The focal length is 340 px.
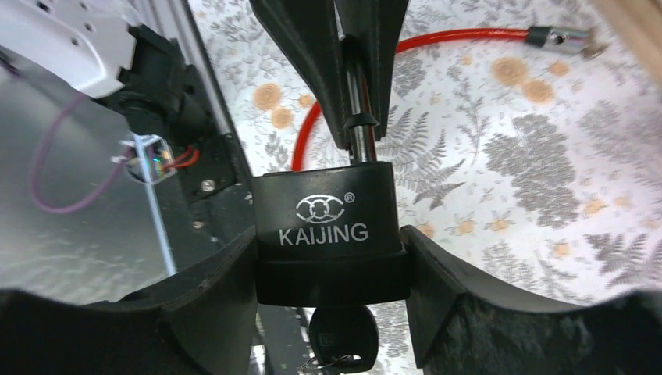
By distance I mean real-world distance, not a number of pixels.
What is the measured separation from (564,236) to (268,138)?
0.35 metres

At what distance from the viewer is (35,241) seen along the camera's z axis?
1.457 ft

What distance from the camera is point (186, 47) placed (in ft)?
1.62

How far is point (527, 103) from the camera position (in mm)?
387

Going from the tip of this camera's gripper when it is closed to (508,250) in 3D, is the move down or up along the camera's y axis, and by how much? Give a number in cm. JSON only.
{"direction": "down", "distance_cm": 4.3}

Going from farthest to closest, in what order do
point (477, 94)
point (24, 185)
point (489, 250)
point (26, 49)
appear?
point (24, 185), point (477, 94), point (489, 250), point (26, 49)

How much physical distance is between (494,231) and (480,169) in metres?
0.07

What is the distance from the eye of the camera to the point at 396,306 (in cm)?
35.1

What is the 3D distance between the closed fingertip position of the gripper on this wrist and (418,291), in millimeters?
48

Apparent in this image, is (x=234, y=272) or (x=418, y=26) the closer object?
(x=234, y=272)

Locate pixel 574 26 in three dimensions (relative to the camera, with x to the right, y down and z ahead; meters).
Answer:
(0.290, -0.199, 0.403)

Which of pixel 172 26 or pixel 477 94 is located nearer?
pixel 477 94

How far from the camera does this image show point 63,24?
0.26 metres

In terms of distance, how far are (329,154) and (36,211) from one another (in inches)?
16.21

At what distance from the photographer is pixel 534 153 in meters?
0.37

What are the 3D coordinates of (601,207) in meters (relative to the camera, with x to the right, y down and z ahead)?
(0.275, 0.017, 0.344)

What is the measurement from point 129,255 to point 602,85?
593 mm

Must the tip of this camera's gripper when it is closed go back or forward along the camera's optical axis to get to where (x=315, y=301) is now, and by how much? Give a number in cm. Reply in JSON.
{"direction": "back", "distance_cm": 3.5}

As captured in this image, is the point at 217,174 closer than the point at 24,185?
Yes

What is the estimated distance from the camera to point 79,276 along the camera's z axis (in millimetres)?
419

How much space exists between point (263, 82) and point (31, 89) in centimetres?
38.6

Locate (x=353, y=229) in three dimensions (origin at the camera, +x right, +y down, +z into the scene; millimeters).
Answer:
(6, 13, 115)

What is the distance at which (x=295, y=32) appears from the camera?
0.353ft

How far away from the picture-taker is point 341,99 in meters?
0.13

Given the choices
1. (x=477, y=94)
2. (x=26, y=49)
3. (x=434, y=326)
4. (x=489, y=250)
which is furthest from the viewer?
(x=477, y=94)

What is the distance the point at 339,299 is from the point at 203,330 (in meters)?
0.05

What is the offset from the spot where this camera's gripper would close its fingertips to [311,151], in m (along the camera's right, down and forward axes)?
(-0.027, -0.067, 0.266)
